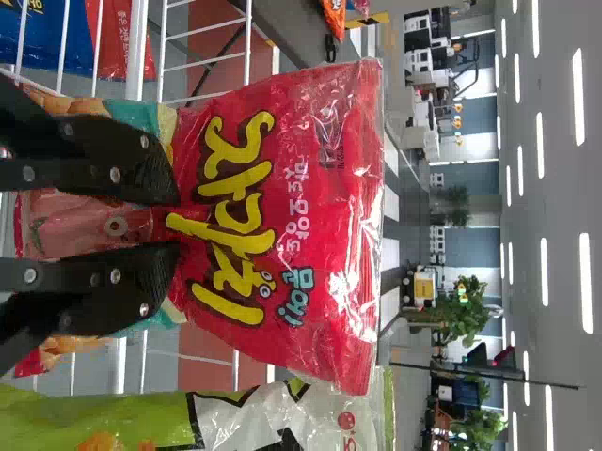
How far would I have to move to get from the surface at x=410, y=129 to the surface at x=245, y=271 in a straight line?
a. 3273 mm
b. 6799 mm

b

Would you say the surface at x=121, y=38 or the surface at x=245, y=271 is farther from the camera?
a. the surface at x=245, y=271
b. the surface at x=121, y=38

b

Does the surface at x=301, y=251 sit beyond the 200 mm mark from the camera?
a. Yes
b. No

b

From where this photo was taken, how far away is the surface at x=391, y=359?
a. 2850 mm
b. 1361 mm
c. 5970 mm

c

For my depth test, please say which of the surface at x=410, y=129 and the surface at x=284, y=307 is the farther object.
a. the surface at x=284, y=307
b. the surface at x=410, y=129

b

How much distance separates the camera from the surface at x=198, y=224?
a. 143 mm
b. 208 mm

a

